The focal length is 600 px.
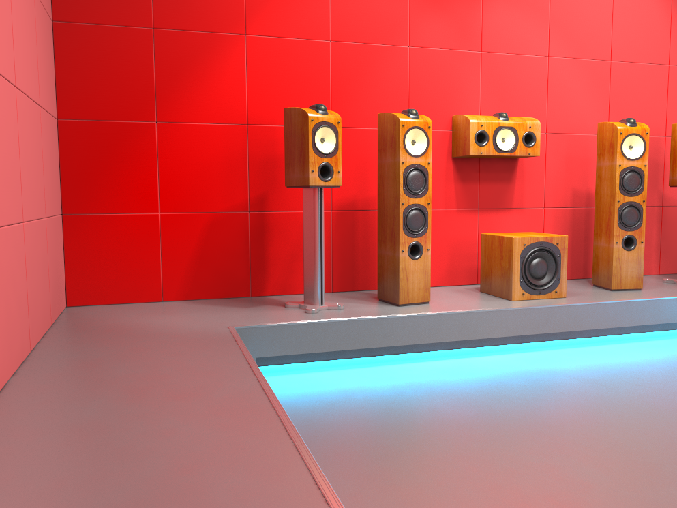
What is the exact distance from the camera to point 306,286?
3.21 metres

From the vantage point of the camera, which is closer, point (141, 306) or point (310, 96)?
point (141, 306)

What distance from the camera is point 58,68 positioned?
10.4ft

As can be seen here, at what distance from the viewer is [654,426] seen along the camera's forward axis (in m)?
2.21

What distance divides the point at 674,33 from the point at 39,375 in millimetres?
4514

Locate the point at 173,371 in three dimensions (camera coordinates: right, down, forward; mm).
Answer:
(-563, 402, 2063)

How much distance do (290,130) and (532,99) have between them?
1.81 metres

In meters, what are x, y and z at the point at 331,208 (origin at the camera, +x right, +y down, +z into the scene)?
(-0.04, -0.27, 3.66)

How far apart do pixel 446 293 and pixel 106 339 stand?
77.8 inches

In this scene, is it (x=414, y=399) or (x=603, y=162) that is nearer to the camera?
(x=414, y=399)

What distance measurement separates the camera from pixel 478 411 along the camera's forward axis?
7.77 feet

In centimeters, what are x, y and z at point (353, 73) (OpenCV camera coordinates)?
(9, -108, 362)

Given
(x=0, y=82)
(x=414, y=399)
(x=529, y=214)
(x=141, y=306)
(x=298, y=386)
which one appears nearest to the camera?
(x=0, y=82)

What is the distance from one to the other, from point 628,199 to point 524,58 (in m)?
1.12

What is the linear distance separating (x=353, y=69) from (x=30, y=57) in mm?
1783

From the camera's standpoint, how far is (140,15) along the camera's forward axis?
10.7ft

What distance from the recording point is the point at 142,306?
10.8ft

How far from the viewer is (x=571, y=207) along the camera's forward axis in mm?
4162

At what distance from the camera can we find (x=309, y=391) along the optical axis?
2627 mm

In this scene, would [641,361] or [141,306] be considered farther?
[141,306]

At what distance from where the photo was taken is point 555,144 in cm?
408

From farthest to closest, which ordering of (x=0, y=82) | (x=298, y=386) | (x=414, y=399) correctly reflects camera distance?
(x=298, y=386) → (x=414, y=399) → (x=0, y=82)

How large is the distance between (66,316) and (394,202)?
177 cm
